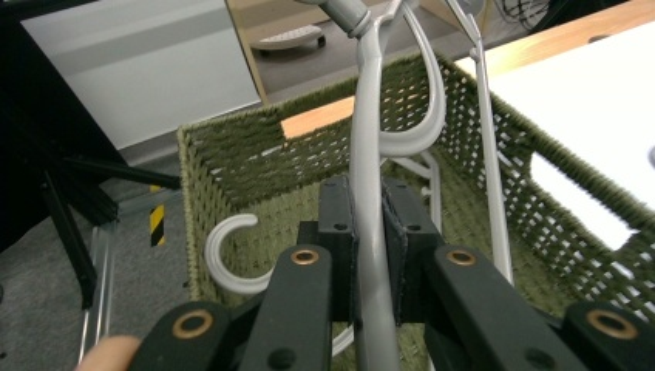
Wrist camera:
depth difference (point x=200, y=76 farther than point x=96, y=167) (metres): 0.192
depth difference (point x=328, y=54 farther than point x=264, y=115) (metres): 1.495
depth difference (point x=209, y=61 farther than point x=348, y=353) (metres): 1.028
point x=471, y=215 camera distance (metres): 0.327
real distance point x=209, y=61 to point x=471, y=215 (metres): 1.243
